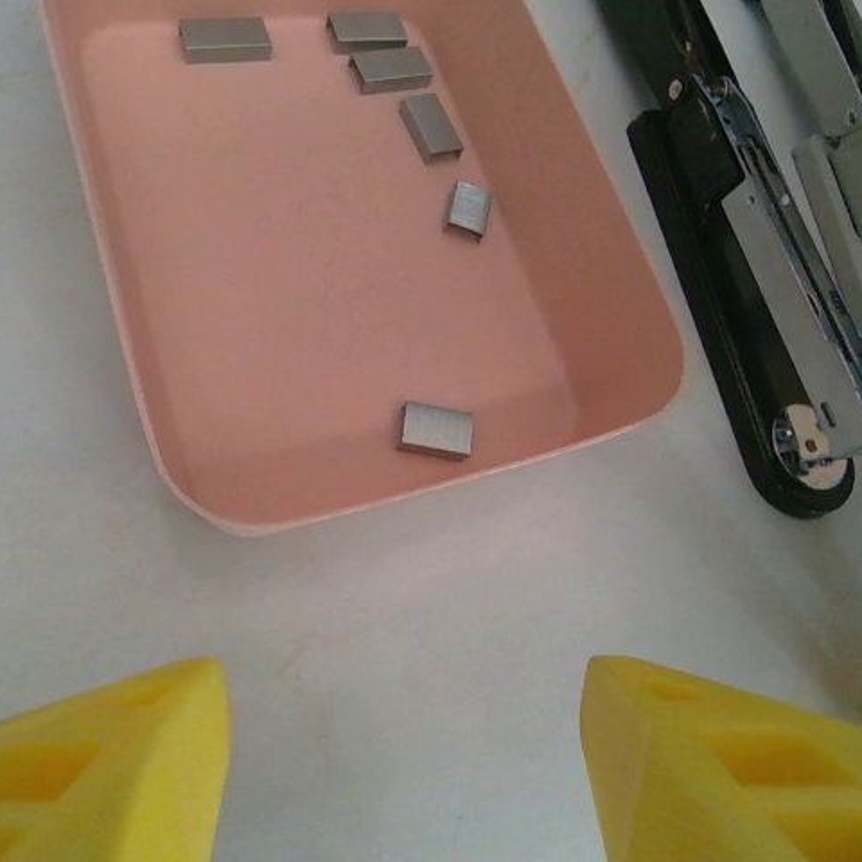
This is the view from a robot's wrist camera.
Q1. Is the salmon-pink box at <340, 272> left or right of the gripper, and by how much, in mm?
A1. From here, 18 mm to the left.

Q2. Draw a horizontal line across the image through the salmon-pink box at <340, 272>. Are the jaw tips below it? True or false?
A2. True.

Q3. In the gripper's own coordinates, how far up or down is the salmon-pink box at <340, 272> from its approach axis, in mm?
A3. You'd move 24 mm up.

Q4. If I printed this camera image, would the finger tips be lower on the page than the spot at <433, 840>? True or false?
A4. False.

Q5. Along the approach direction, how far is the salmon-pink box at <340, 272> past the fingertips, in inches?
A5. Estimated 5.5 in.

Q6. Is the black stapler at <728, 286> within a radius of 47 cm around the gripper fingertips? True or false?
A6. true

